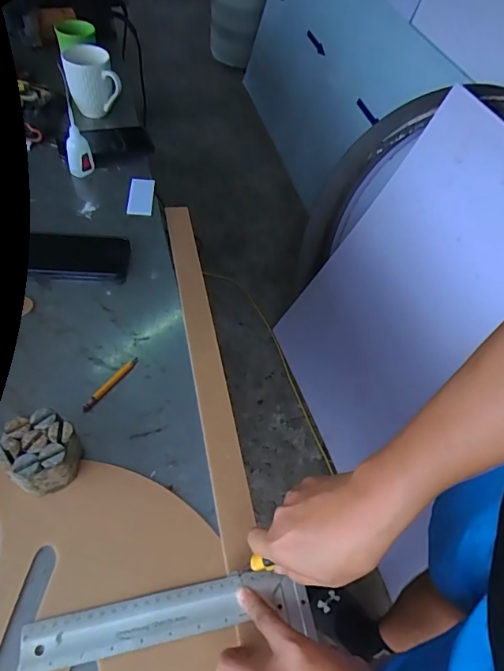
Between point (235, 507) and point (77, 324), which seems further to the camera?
point (77, 324)

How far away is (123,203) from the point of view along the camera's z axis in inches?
29.70

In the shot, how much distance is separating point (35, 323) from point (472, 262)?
83.7cm

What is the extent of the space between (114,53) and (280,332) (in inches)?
35.39

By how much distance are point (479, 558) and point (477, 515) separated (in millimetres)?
55

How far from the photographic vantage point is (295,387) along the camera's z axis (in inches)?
56.25

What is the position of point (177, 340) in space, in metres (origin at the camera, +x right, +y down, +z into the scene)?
(-0.098, 0.007, 0.593)

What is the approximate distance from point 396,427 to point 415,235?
18.50 inches

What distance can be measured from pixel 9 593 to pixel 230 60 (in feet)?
8.833

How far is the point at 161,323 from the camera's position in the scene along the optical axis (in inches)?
24.20

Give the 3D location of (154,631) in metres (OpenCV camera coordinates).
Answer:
(-0.088, 0.267, 0.406)

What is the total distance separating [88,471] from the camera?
0.486 metres

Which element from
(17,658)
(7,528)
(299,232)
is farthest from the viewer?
(299,232)

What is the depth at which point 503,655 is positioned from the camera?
42.5 centimetres

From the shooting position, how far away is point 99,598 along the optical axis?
41.9 cm

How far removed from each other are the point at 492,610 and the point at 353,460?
79.3 cm

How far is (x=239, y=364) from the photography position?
1.447 metres

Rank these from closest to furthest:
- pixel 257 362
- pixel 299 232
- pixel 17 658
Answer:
1. pixel 17 658
2. pixel 257 362
3. pixel 299 232

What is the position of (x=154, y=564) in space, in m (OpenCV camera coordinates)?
(-0.096, 0.226, 0.444)

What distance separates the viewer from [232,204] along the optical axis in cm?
191.9

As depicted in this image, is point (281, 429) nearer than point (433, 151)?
No

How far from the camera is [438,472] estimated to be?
1.103 ft

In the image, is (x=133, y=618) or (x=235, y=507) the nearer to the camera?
(x=133, y=618)
